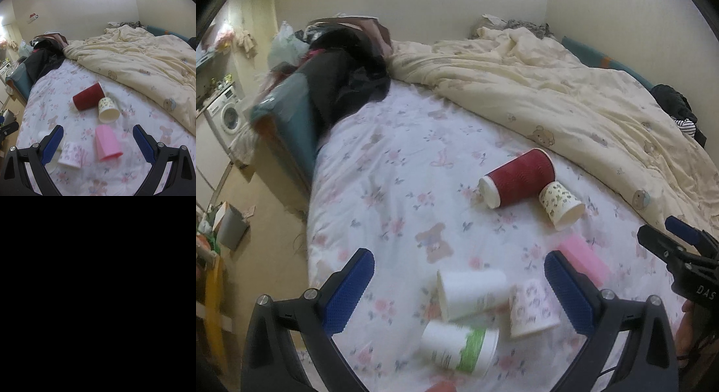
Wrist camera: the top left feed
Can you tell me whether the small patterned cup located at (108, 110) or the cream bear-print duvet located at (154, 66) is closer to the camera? the small patterned cup
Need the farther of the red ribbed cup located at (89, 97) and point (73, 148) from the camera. the red ribbed cup located at (89, 97)
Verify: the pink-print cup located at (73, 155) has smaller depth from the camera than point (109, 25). yes
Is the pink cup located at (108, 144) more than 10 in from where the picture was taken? no
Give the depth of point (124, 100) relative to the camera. 0.348 m
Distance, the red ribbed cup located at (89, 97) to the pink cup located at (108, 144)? 0.185 m
